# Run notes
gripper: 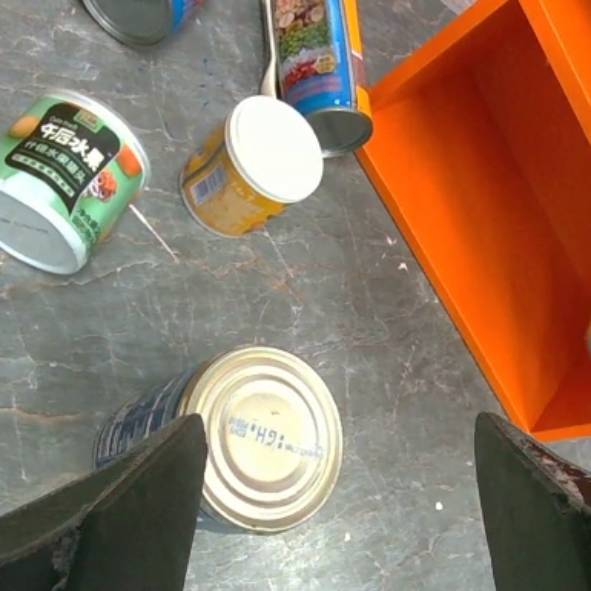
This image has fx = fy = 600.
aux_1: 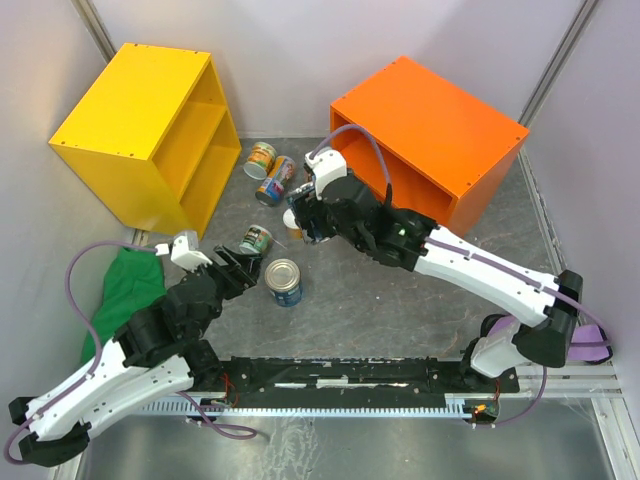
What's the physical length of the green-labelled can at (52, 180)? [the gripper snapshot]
Around 94 mm long.
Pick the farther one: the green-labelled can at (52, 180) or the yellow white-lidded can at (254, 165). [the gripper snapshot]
Farther: the yellow white-lidded can
